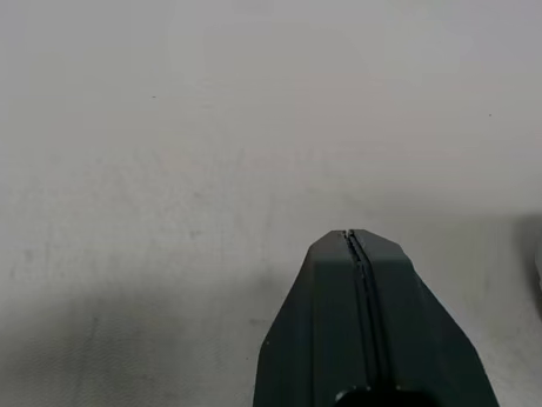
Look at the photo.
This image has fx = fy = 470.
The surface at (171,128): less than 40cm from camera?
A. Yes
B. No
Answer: A.
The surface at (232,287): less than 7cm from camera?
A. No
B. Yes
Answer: A.
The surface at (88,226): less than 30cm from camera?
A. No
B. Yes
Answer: B.
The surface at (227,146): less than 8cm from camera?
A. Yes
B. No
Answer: B.
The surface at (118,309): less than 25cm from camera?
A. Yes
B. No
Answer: A.
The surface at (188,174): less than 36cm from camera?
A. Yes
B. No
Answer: A.
